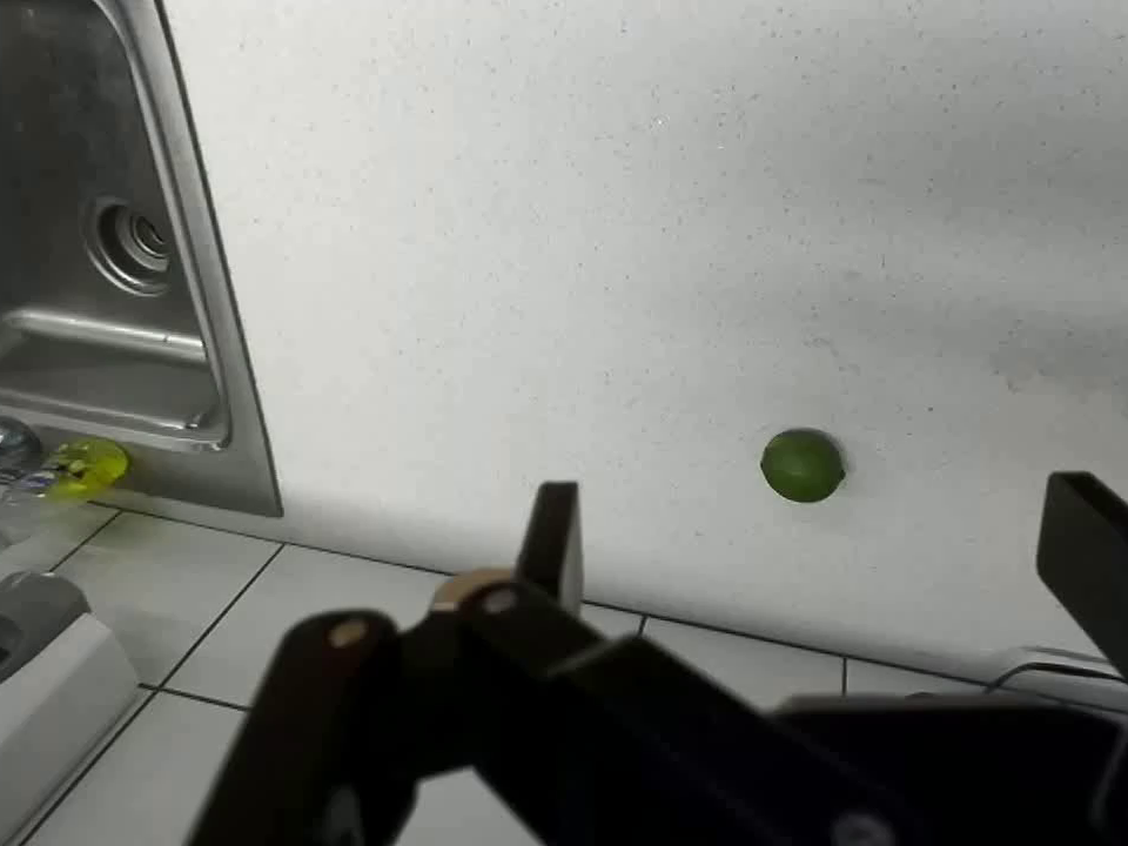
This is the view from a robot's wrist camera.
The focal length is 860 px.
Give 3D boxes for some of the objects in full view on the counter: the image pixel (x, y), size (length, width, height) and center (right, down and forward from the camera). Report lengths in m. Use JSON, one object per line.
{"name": "green lime", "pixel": [803, 465], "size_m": [0.065, 0.038, 0.052], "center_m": [0.195, 0.031, 0.690]}

